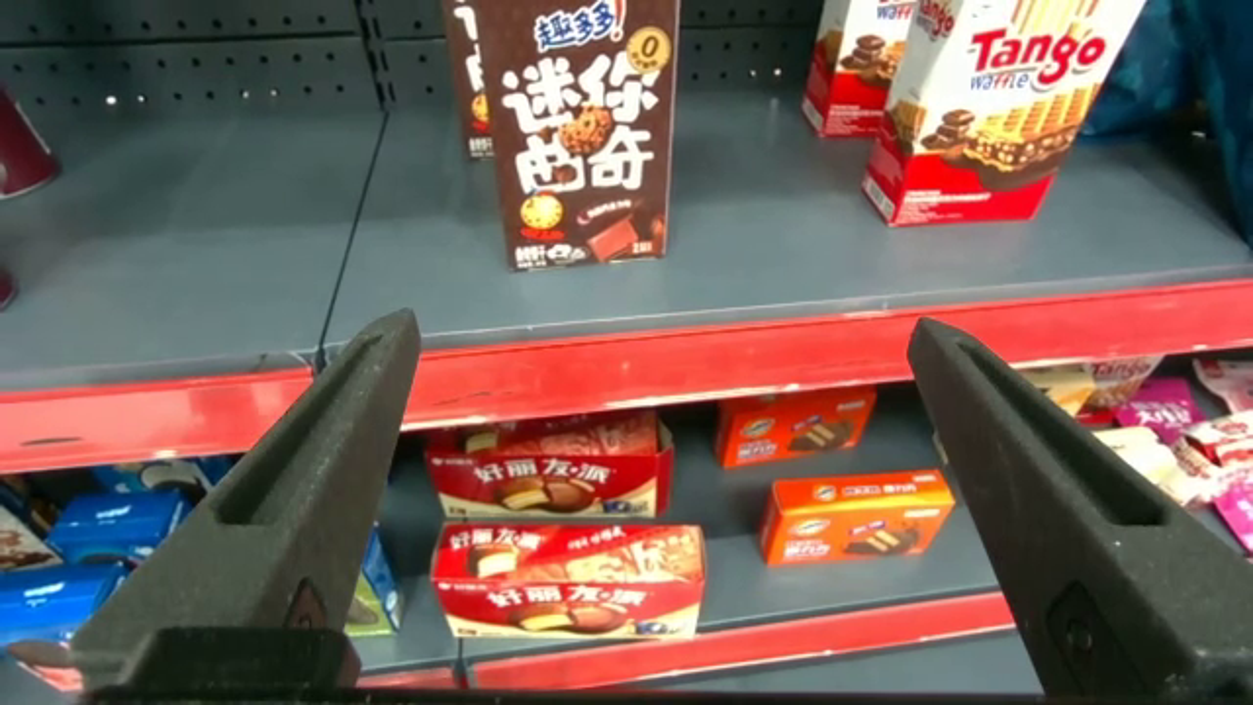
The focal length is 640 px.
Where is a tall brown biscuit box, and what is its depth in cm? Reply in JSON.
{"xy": [580, 55], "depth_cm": 28.8}
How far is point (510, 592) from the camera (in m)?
0.56
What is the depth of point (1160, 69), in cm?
46.6
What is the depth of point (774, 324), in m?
0.36
